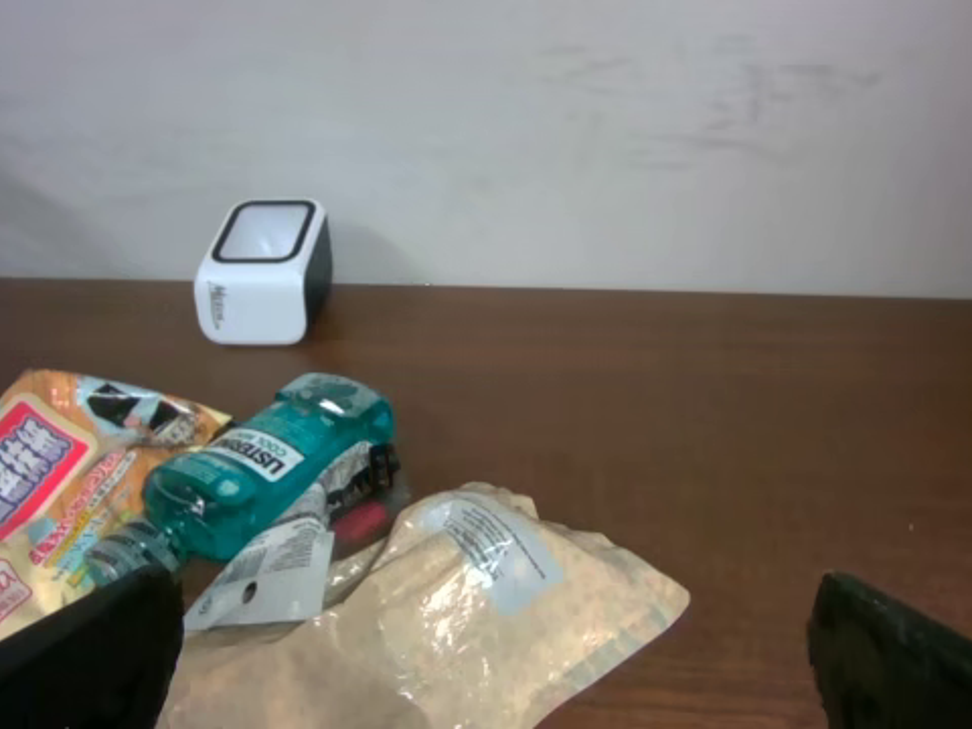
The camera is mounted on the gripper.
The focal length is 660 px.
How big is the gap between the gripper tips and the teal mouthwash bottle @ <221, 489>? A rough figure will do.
0.27 metres.
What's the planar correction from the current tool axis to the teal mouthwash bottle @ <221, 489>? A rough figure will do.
Left by 0.13 metres and down by 0.12 metres.
